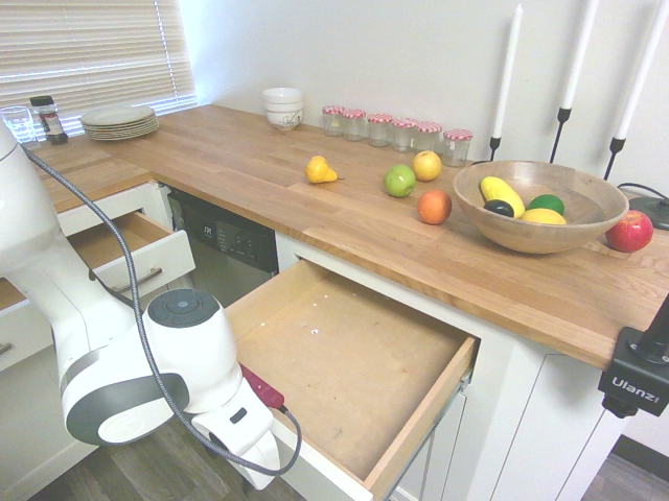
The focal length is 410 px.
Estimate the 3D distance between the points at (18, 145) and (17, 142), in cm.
0.3
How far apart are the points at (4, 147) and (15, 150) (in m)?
0.009
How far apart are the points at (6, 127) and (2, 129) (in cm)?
0.9
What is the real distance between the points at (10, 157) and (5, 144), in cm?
0.8
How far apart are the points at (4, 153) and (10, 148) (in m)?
0.008
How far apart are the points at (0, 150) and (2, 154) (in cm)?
0.3
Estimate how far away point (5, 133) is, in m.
0.268
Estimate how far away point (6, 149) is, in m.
0.264
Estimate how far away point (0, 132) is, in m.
0.263
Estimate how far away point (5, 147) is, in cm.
26.4
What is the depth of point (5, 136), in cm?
26.7
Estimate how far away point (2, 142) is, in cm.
26.2
